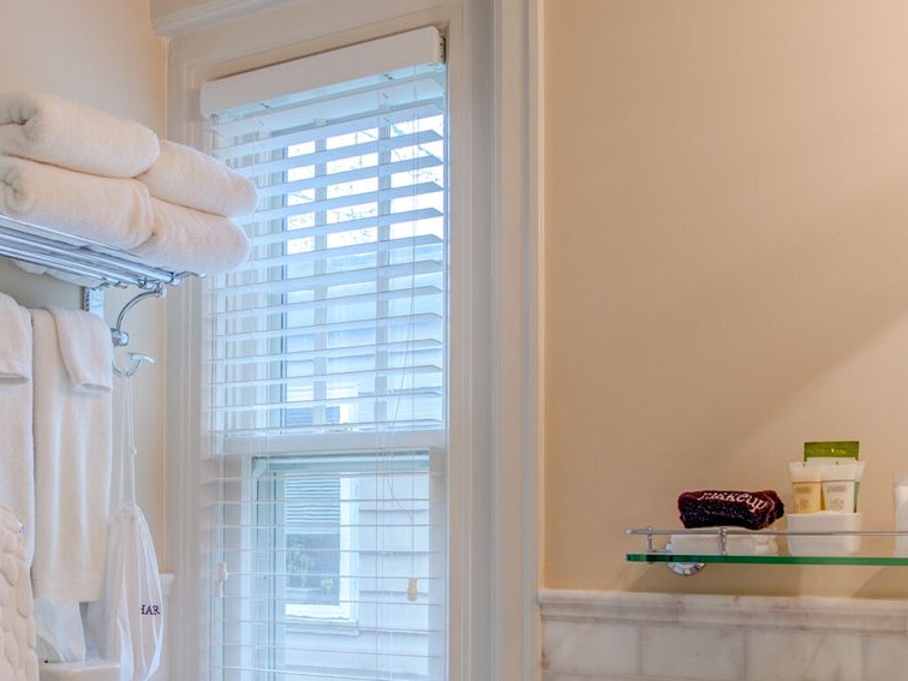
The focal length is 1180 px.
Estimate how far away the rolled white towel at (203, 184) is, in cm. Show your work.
Opposite edges: (142, 174), (253, 208)
Real size ~ 21.4 cm
Apparent size = sqrt((253 - 142)**2 + (208 - 174)**2) = 116 px
Depth = focal length * real size / apparent size = 1180 * 21.4 / 116 = 217.7 cm
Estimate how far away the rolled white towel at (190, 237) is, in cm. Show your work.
Opposite edges: (151, 229), (248, 256)
Real size ~ 18.3 cm
Apparent size = sqrt((248 - 151)**2 + (256 - 229)**2) = 101 px
Depth = focal length * real size / apparent size = 1180 * 18.3 / 101 = 213.8 cm
